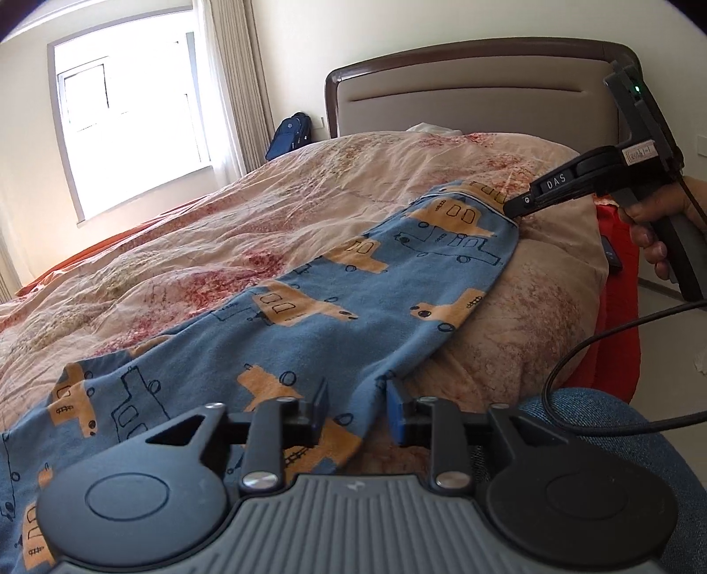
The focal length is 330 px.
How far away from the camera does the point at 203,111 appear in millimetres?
2272

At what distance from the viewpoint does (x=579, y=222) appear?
30.6 cm

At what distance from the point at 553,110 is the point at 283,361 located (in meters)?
1.366

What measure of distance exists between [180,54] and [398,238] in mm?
3717

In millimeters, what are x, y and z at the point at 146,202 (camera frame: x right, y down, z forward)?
(-1683, -822, 2123)

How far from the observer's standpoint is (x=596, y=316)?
0.249 m

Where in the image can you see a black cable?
(574, 353)

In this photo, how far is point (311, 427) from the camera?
97mm

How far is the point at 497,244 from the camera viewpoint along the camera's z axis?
10.43 inches

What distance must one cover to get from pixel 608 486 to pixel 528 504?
2.0 cm

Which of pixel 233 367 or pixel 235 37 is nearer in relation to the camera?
pixel 233 367

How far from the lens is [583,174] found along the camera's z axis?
0.185m

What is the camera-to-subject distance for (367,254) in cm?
28.9

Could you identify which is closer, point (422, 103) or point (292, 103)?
point (422, 103)

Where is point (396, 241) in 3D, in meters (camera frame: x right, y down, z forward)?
(0.035, -0.059, 0.294)

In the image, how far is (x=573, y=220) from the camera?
30.6 centimetres

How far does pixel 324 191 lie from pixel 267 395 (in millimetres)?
392

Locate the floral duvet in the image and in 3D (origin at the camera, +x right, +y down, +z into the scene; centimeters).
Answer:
(248, 230), at (-15.7, -10.9, 44.6)

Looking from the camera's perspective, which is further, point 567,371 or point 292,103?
point 292,103
